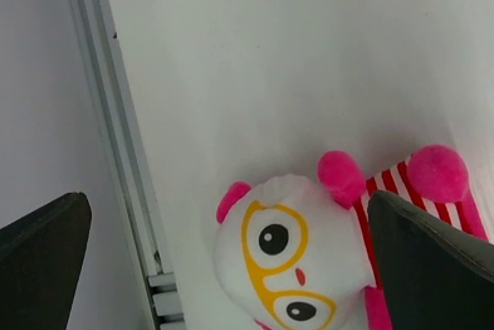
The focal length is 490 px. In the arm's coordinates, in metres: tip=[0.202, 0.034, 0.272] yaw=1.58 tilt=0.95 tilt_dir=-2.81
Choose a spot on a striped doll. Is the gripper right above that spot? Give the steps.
Striped doll: pixel (290, 253)
Going straight down, the gripper lands at: (350, 173)
Gap right in the image ≈ -0.033 m
Gap up in the image ≈ -0.052 m
Image right, in the arm's axes = (cos(yaw), sin(yaw)) = (cos(1.58), sin(1.58)) = (-0.009, 1.000)
Image up, in the arm's axes = (-sin(yaw), cos(yaw)) = (-1.000, -0.009)
Move = gap right × image right + gap up × image up = -0.033 × (-0.009, 1.000) + (-0.052) × (-1.000, -0.009) = (0.052, -0.033) m
New position = tip + move = (0.202, 0.034) + (0.052, -0.033) = (0.254, 0.001) m
Length of the move = √(0.052² + (-0.033)²) = 0.062 m
Lined up (within 0.02 m)? 0.062 ≥ 0.02, so no
